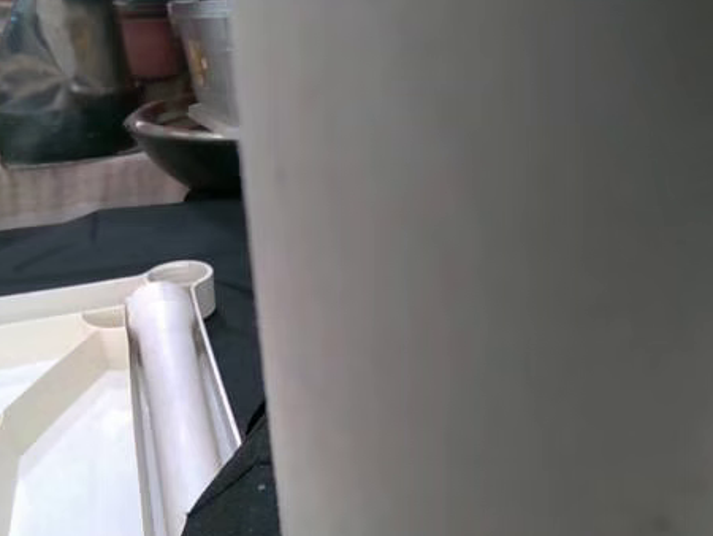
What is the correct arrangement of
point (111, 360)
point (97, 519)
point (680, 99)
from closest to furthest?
point (680, 99) → point (97, 519) → point (111, 360)

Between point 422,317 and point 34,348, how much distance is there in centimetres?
47.4

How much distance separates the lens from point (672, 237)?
41 millimetres

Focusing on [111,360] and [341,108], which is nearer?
[341,108]

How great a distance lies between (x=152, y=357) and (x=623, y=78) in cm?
40.6

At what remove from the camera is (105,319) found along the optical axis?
480 mm

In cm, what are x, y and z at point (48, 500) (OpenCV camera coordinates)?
(-15.5, 11.7, 32.8)

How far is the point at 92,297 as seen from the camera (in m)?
0.499

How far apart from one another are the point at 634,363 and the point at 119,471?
35.3 centimetres

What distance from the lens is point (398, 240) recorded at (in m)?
0.044

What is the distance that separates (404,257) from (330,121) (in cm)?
1.0

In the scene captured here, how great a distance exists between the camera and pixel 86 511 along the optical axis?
1.054ft

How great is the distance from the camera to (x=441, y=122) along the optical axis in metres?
0.041

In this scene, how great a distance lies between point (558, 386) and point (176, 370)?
37.8cm

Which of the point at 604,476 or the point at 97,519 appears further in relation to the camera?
the point at 97,519

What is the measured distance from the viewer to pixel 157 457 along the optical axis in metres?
0.336

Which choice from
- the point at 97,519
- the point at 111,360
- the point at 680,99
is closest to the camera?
the point at 680,99

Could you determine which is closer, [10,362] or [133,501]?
[133,501]

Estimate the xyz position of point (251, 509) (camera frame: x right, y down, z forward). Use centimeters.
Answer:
(-1.1, 2.6, 6.9)

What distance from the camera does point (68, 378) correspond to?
415 mm

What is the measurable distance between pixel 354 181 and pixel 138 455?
0.332 metres

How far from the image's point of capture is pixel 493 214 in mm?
42

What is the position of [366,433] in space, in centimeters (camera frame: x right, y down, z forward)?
(0.1, 1.3, 5.0)
